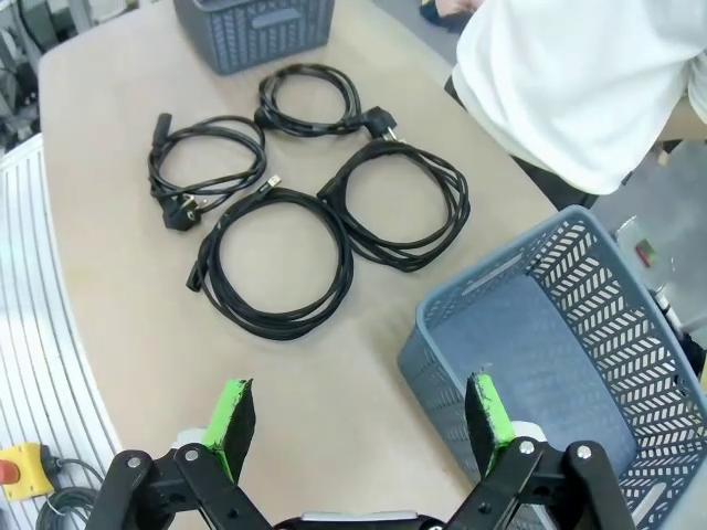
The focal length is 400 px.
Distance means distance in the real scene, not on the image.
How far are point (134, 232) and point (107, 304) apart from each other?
3.64 inches

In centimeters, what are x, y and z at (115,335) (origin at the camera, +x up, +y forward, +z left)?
(-6.6, 37.2, 25.5)

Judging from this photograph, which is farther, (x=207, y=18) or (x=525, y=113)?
(x=525, y=113)

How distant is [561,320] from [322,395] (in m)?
0.29

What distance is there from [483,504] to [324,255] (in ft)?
1.23

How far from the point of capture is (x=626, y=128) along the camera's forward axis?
0.42m

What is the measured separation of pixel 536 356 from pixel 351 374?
20.7 centimetres

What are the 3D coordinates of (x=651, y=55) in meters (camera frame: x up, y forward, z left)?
(0.261, 0.328, -0.357)

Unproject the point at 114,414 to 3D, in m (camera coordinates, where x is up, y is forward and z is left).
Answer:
(-0.144, 0.339, 0.244)

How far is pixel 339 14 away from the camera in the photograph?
25.66 inches

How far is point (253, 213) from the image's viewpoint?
449mm

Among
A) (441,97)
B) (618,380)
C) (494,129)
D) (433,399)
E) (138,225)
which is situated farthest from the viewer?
(441,97)

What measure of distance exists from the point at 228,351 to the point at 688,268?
7.441ft

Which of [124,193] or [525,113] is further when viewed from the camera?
[525,113]

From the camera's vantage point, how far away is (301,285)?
419 mm

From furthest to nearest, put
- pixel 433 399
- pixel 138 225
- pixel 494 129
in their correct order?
pixel 494 129, pixel 138 225, pixel 433 399

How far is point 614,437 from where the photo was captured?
0.37 metres

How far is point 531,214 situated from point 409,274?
0.662ft

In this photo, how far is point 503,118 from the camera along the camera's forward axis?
1.677 ft

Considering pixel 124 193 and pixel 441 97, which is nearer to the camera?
pixel 124 193

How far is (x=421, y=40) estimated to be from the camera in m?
2.07

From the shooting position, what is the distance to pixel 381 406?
1.228 ft

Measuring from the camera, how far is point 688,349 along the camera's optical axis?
50.77 inches
